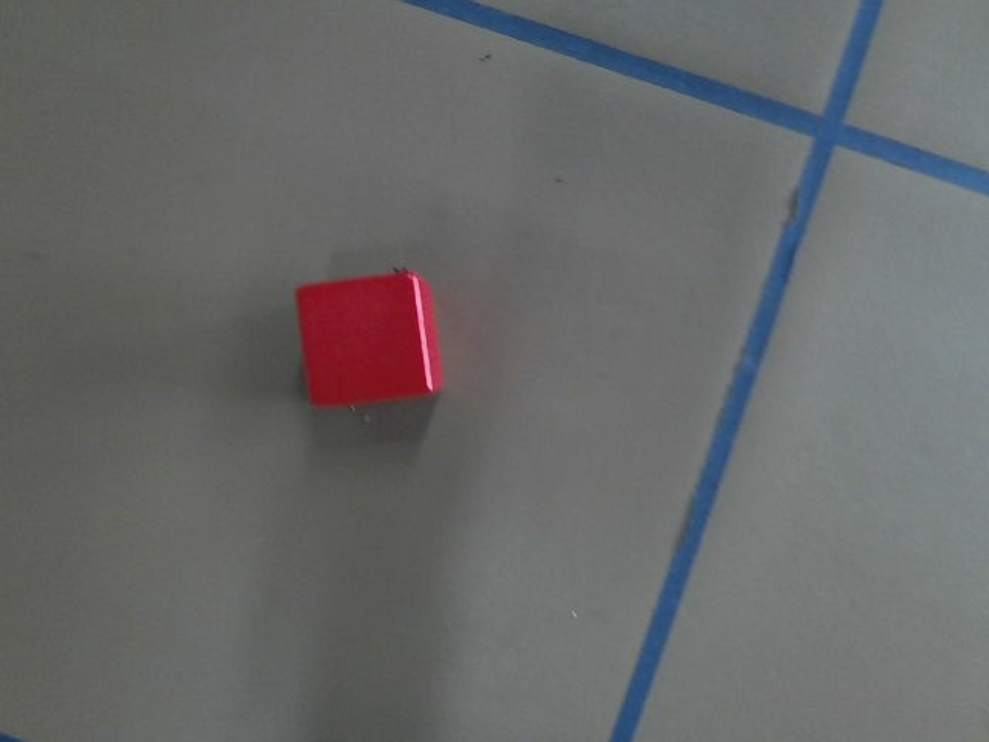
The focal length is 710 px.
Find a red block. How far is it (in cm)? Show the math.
Pixel: (368, 328)
Endpoints: (361, 279), (377, 400)
Size in the image = sqrt((377 - 361)**2 + (400 - 279)**2) = 122 px
Real size ~ 4.8 cm
Depth = focal length * real size / size in the image = 710 * 4.8 / 122 = 27.9 cm
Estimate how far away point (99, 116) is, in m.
0.330
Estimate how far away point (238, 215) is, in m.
0.330
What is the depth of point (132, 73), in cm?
32.9
